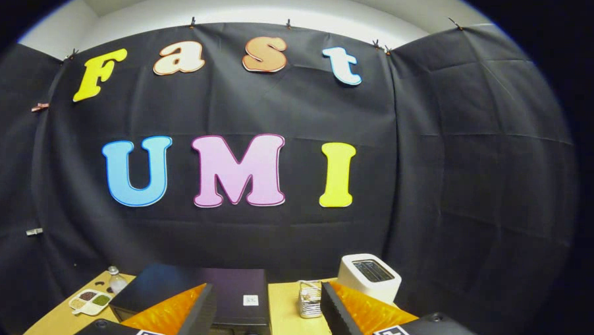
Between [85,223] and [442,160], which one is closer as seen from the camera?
[85,223]

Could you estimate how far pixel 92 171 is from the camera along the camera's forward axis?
1.952 ft

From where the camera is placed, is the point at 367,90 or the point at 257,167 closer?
the point at 257,167

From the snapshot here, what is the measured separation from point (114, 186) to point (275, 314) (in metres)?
0.810

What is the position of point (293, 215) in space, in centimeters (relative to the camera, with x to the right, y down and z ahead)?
(-1.2, 22.4, 85.6)

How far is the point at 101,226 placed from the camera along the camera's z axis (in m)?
0.577

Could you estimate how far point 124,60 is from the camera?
0.652m

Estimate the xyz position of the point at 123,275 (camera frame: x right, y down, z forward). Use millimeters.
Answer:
(-736, 506, 584)

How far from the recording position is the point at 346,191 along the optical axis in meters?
0.932

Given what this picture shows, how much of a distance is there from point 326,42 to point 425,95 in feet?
1.921

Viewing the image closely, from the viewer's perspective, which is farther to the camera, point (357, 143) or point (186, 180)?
point (357, 143)

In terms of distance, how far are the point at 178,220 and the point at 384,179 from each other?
95.0 cm

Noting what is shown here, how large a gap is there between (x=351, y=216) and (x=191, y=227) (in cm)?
68.6

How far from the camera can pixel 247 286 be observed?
1.217ft

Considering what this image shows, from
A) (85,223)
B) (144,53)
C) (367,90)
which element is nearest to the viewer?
(85,223)

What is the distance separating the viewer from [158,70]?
710 mm

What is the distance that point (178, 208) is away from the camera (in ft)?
2.370

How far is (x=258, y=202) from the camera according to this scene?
821 mm

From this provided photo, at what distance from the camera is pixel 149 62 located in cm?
69.3

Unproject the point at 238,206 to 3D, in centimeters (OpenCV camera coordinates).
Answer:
(-22.3, 17.1, 79.5)

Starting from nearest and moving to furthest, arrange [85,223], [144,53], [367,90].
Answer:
[85,223] < [144,53] < [367,90]

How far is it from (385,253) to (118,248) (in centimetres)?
128.2

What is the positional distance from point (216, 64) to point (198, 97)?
7.97 inches
